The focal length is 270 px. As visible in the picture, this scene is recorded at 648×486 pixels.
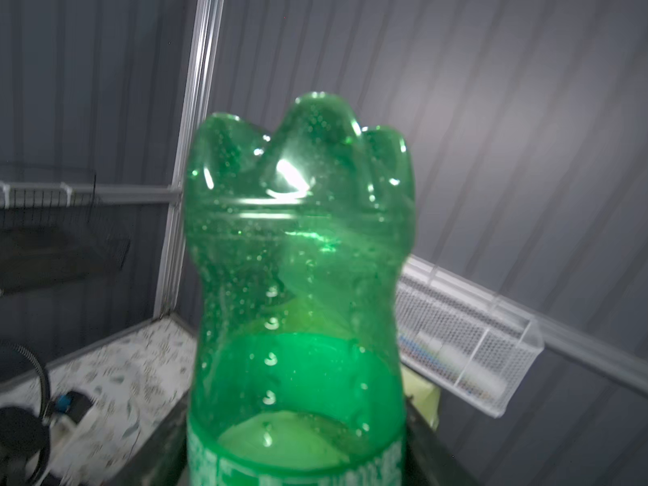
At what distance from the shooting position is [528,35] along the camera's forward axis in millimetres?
419

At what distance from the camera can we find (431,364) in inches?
17.18

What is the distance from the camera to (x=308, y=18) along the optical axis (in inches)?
21.40

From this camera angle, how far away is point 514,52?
1.404 ft

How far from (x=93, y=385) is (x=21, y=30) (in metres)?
0.640

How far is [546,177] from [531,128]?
71 millimetres

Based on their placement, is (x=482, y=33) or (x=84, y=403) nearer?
(x=84, y=403)

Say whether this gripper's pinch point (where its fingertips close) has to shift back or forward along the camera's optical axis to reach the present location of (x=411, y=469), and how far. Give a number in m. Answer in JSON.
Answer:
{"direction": "back", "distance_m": 0.025}

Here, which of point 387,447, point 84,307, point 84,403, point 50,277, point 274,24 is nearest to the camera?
point 387,447

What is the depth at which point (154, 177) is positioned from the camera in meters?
0.671

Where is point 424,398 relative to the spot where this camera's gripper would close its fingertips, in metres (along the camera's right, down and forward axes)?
(0.161, 0.175, 0.346)

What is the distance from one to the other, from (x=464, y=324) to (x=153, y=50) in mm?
777

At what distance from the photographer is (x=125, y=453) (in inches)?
18.95

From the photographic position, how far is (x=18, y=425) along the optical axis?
24.5cm

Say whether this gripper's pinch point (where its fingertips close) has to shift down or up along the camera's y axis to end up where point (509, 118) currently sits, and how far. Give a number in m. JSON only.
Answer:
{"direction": "up", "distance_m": 0.226}

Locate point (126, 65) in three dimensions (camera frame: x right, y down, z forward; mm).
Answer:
(-413, -347, 520)

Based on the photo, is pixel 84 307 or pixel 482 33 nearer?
pixel 482 33

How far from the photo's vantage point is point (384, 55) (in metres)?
0.498

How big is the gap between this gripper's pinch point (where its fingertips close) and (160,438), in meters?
0.042

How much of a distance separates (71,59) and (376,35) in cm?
55.5

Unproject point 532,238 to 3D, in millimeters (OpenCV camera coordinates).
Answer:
(319, -7, 459)

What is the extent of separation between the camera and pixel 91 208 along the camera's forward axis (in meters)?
0.554

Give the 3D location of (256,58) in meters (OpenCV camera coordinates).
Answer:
(-0.159, -0.399, 0.607)

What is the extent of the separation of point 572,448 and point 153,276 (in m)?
0.987

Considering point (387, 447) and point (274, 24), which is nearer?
point (387, 447)

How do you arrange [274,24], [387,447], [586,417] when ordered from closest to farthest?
[387,447], [586,417], [274,24]

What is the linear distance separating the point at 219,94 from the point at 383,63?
411 mm
